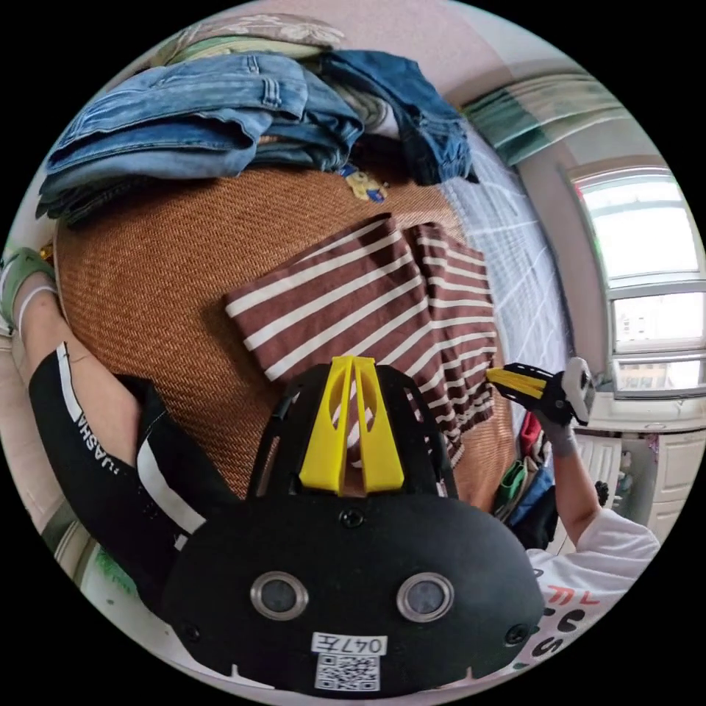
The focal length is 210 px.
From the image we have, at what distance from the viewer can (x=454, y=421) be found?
366mm

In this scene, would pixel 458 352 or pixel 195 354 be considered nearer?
pixel 195 354

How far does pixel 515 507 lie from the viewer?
1.828 feet

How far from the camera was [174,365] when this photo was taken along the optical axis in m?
0.186

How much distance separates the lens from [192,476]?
0.156m

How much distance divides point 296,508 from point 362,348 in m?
0.256

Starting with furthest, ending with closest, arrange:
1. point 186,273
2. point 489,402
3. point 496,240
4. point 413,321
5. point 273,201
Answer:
point 496,240 > point 489,402 > point 413,321 > point 273,201 > point 186,273

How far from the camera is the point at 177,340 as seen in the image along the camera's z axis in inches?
7.38

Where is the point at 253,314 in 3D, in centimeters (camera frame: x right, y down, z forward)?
(-11.8, -5.0, 21.9)

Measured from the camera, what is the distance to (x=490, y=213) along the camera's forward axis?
603mm

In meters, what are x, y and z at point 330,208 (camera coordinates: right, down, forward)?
(-0.039, -0.237, 0.278)

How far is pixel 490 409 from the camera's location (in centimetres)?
45.8

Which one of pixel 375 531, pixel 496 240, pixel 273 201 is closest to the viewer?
pixel 375 531

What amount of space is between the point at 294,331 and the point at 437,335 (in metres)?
0.265

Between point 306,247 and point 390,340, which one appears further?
point 390,340

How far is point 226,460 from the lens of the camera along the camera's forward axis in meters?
0.215

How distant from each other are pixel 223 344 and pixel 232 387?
52 mm

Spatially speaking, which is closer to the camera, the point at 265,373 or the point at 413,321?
the point at 265,373

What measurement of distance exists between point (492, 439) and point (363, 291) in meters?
0.641

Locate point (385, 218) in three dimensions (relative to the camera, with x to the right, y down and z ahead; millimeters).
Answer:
(53, -240, 309)

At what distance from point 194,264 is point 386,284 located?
278 mm

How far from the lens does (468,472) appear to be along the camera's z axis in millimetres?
495

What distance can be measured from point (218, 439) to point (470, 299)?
1.825 ft
